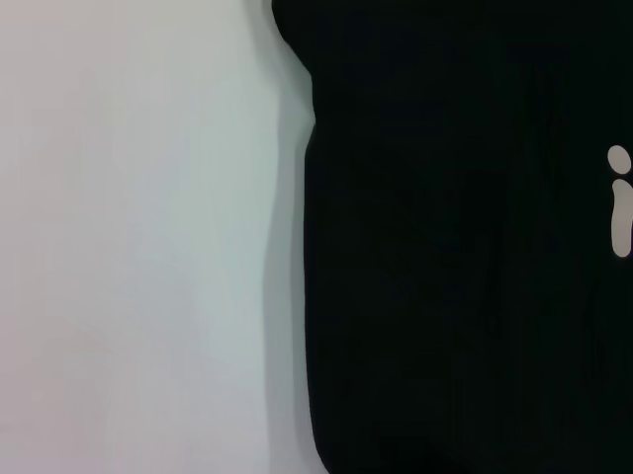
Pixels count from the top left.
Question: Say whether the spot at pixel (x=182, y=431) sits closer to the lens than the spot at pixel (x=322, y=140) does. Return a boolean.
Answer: true

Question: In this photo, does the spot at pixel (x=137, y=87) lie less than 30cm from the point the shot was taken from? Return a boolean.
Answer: true

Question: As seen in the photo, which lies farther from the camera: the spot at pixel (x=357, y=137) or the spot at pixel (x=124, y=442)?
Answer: the spot at pixel (x=357, y=137)

